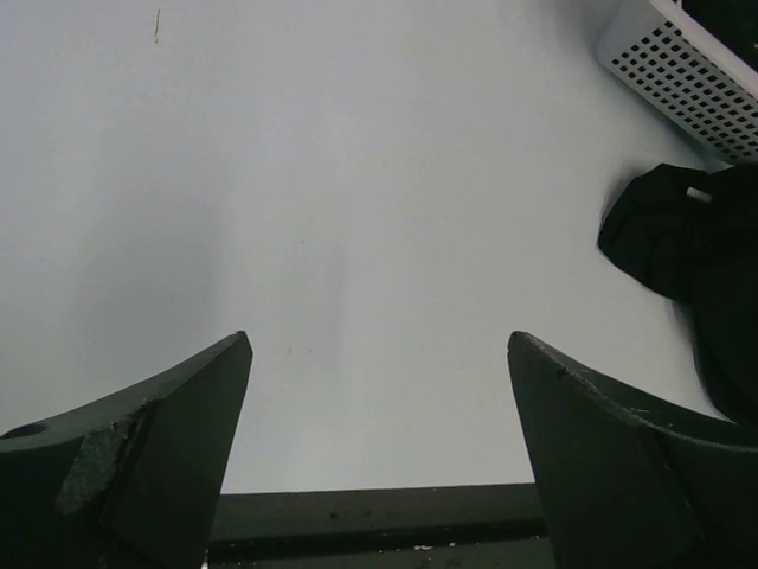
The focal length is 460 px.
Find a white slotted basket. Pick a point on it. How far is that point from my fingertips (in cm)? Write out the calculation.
Where the fingertips would meet: pixel (377, 343), depth ≈ 14.9 cm
White slotted basket: pixel (654, 46), depth ≈ 39.8 cm
Ahead = object depth − fingertip depth = 39.8 − 14.9 = 24.9 cm
Right of the fingertips ≈ 23.8 cm
Down from the fingertips ≈ -22.8 cm
Straight-line distance = √(ahead² + right² + down²) = √(24.9² + 23.8² + (-22.8)²) = 41.3 cm
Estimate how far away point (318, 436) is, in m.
0.321
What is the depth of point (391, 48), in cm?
37.3
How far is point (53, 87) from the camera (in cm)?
28.8
